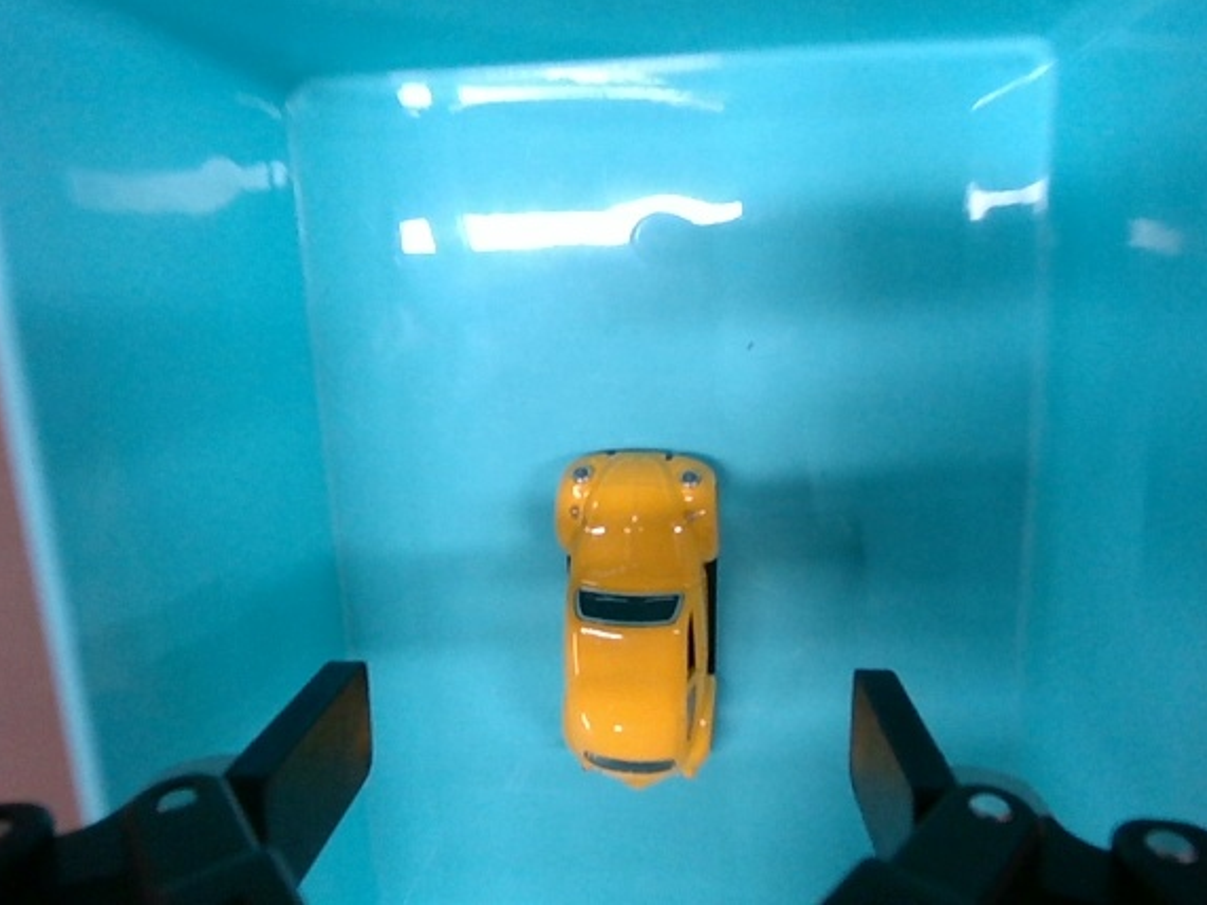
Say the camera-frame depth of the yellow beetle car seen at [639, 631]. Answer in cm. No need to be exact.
Around 22 centimetres.
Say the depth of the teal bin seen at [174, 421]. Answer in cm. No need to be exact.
Around 19 centimetres.
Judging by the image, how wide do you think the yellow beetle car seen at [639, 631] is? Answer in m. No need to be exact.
Around 0.04 metres.
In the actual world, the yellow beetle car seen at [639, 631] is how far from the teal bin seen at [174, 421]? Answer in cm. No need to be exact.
Around 13 centimetres.
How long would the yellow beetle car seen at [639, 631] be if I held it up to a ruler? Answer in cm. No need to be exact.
Around 10 centimetres.
